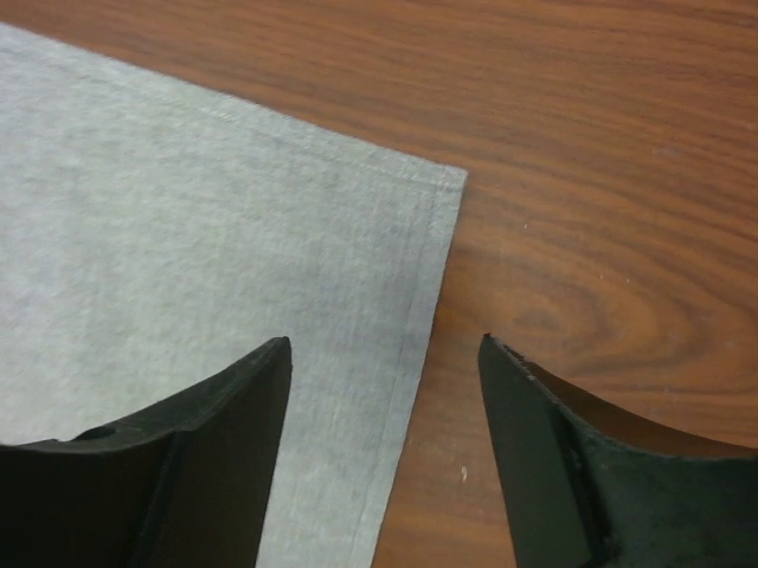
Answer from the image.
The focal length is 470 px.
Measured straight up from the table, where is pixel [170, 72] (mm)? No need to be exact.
0 mm
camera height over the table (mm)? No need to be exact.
196 mm
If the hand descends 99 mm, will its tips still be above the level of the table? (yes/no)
no
